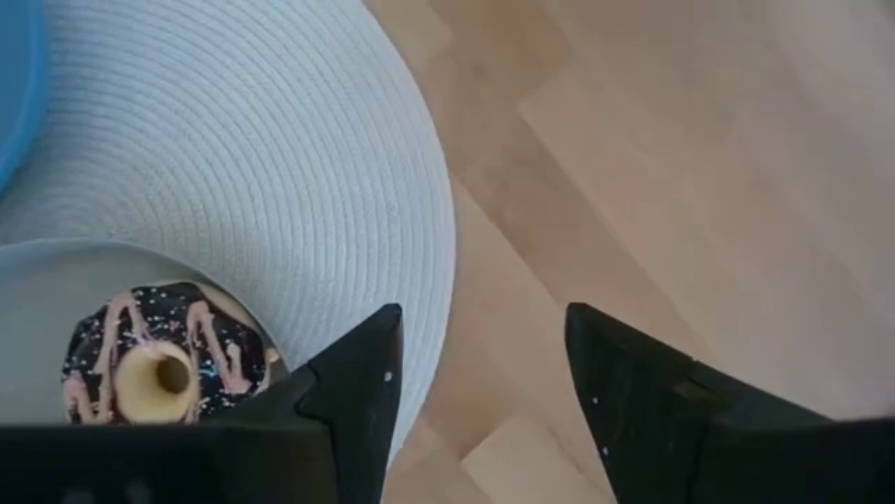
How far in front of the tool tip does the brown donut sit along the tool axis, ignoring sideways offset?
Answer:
6.4 centimetres.
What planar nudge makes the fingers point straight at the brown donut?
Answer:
Left 13.5 centimetres / down 5.7 centimetres.
